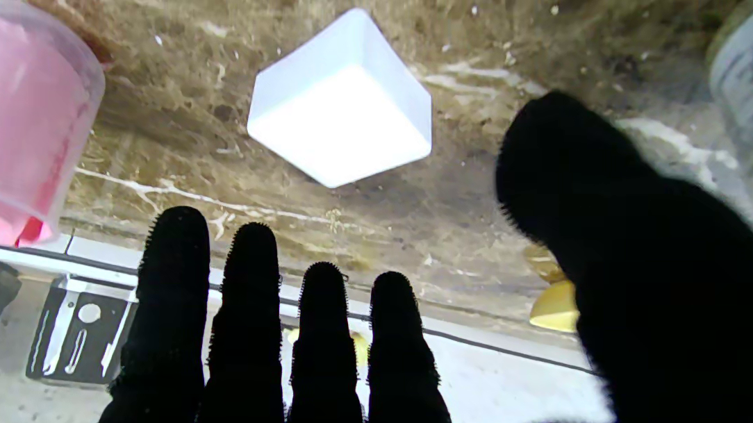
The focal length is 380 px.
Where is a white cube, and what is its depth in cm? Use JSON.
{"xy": [340, 101], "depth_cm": 13.8}
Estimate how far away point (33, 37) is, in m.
0.138
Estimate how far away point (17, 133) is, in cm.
13.0
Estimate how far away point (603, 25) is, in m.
0.129
